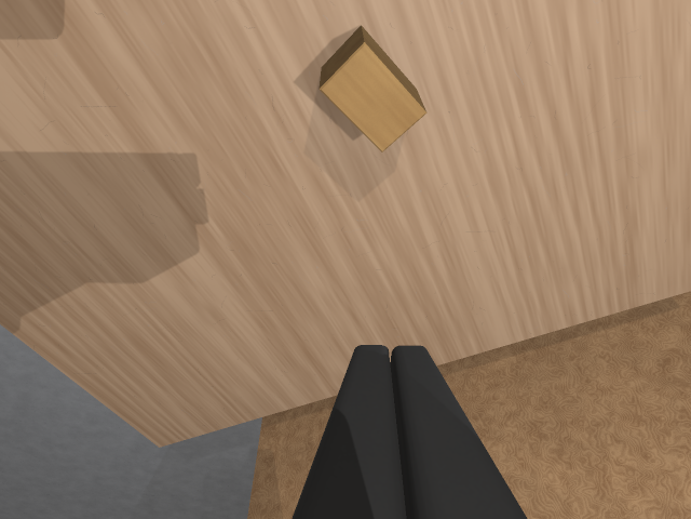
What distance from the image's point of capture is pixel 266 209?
358 millimetres

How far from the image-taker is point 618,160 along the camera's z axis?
0.336 meters

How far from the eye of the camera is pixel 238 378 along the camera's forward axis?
1.580ft

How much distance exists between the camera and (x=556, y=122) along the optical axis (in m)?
0.319

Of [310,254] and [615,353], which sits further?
[615,353]

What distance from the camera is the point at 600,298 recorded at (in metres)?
0.419

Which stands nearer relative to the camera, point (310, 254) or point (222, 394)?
point (310, 254)

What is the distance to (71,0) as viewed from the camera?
10.65 inches

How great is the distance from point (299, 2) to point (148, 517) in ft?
9.201

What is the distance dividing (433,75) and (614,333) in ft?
1.744

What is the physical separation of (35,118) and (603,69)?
378mm

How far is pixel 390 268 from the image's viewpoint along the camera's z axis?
395mm

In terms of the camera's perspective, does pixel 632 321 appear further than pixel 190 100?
Yes

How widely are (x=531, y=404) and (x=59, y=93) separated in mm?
629

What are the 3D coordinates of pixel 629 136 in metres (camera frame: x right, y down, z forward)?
(0.201, -0.087, 0.326)

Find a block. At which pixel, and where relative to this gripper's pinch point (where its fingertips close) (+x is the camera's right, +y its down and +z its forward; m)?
(370, 90), offset (0.005, -0.119, 0.154)

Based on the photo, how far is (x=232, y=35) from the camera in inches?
11.14

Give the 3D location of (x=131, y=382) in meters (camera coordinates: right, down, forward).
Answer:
(-0.225, 0.128, 0.483)
